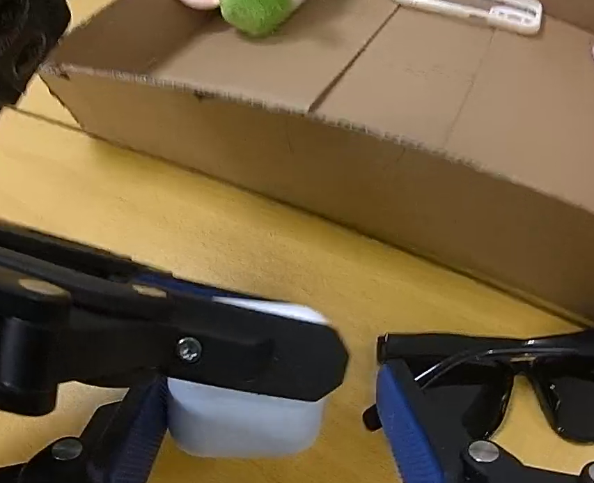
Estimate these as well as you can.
Q: Estimate the camera's range to the spot at (448, 437). In m, please.
A: Its depth is about 0.083 meters.
Q: Say which is more distant from the camera: the spot at (122, 136) or the spot at (422, 371).
A: The spot at (122, 136), I'd say.
Q: Looking at this photo, would you say the spot at (579, 33) is nearer to the camera than the spot at (553, 261)?
A: No
Q: Tell me the distance between the camera and the spot at (198, 26). In m, please.
A: I'd say 0.375 meters.
